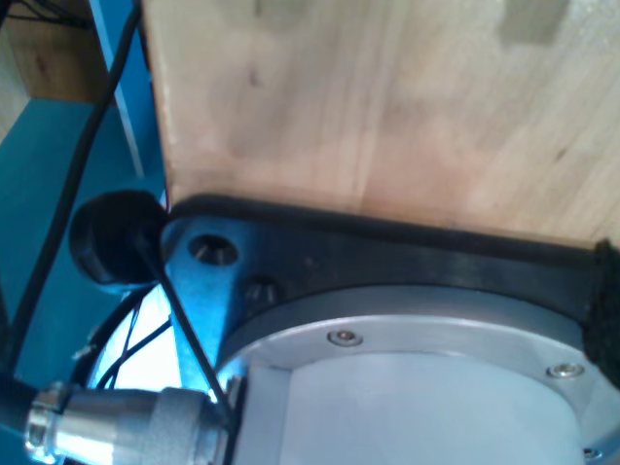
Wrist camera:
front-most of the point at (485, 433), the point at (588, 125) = The point at (588, 125)
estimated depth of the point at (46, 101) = 129.1 centimetres
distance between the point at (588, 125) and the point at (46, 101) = 136.6 centimetres
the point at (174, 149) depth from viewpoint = 11.5 centimetres
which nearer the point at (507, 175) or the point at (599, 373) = The point at (507, 175)
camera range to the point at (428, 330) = 12.9 centimetres
